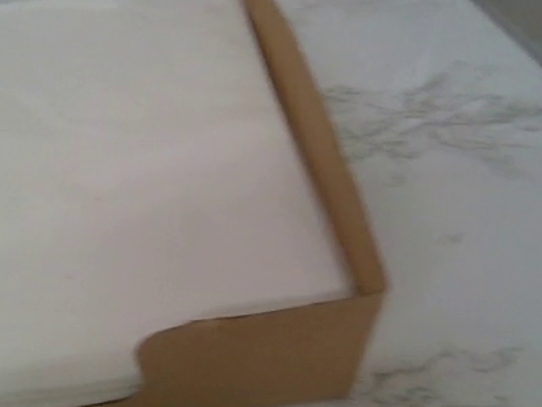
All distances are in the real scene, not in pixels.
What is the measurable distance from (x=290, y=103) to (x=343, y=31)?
0.475 feet

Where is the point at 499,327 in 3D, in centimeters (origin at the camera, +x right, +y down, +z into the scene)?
(7.9, 4.4, 19.1)

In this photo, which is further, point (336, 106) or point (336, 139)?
point (336, 106)

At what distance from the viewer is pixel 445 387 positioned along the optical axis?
0.570 ft

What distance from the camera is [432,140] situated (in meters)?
0.263

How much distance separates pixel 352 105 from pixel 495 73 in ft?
0.276

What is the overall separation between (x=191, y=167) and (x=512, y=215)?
136 mm

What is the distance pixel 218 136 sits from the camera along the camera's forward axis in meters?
0.198

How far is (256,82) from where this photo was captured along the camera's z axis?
0.221 m

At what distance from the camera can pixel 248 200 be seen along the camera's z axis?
0.177 meters

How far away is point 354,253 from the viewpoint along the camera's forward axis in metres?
0.154

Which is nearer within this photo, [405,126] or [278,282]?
[278,282]

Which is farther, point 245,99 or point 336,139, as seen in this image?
point 245,99

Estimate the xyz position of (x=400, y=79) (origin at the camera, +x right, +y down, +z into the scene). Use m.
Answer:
(0.068, -0.065, 0.299)

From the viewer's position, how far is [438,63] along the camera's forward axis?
0.311m

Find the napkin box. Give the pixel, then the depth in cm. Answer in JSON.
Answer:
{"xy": [258, 357], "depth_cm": 13.9}

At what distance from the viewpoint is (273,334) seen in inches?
5.17
